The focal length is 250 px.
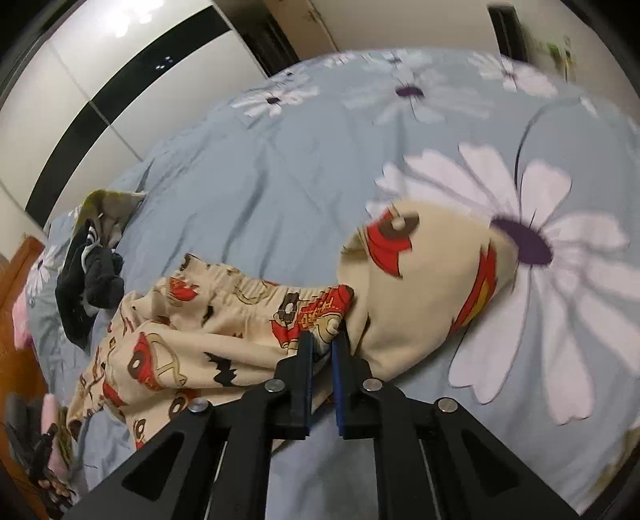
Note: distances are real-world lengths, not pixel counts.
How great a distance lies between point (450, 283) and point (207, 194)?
0.367 meters

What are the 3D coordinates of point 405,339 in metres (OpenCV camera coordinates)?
(0.040, 0.030, 0.104)

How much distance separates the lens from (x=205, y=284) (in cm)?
17.3

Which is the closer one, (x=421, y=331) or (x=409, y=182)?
(x=421, y=331)

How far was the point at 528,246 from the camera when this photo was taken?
4.46 inches

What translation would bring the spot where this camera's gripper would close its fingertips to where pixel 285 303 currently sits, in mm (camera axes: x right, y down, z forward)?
(-22, -18, 23)

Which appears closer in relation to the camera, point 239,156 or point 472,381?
point 472,381

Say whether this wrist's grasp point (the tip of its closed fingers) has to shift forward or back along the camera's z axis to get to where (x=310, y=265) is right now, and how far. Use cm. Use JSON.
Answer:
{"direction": "forward", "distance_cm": 6.0}

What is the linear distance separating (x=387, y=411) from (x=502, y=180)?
187 millimetres

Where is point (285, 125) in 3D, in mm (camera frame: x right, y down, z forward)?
(-58, -254, 362)

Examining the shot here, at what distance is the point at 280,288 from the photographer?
16.3 centimetres

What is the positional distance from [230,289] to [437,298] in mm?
136

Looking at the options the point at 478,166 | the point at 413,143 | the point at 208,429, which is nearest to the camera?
the point at 208,429

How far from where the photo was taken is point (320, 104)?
1.188 feet

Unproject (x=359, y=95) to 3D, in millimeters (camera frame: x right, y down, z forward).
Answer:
(66, -295, 321)

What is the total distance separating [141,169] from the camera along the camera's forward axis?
1.924 feet

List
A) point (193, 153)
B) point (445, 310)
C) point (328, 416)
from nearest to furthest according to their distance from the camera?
point (445, 310) < point (328, 416) < point (193, 153)

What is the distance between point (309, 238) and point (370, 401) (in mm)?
155

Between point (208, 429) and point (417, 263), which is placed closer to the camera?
point (208, 429)

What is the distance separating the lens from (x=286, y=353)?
13.2 cm

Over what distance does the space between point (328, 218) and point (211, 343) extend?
5.36 inches

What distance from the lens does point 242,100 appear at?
1.633 feet

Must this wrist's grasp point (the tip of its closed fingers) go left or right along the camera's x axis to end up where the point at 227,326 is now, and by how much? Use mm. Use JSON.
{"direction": "left", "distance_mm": 62}

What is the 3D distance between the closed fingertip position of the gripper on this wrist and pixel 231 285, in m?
0.082

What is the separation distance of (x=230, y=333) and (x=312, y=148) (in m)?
0.242

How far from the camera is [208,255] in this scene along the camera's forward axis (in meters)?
0.264

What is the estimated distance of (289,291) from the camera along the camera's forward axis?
0.518 feet
